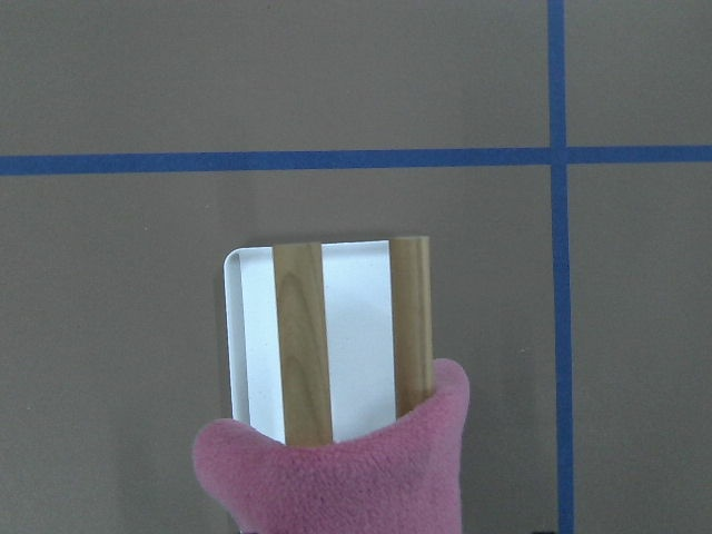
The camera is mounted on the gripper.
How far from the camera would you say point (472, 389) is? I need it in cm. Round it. 30
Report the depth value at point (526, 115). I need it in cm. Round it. 30
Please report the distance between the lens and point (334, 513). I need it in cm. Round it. 15
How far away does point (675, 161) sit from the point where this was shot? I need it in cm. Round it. 31
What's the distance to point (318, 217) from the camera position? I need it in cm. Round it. 29
